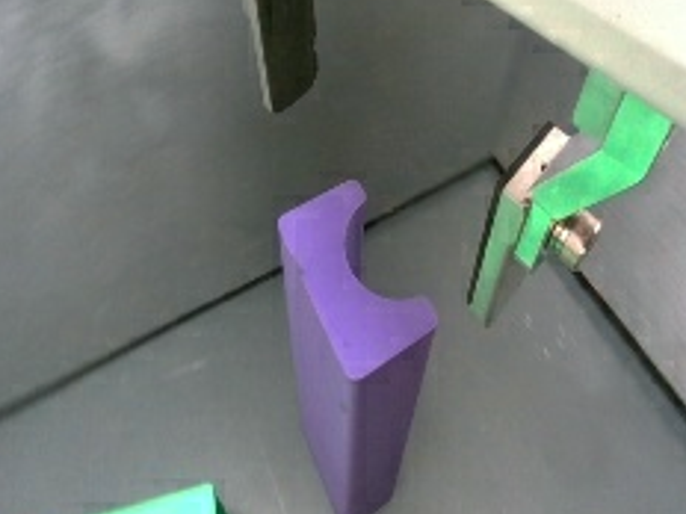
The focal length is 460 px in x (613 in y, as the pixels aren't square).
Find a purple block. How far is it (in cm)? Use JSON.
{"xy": [359, 355], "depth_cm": 15.0}
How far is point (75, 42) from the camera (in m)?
0.275
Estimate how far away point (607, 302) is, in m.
0.333
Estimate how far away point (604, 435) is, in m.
0.298
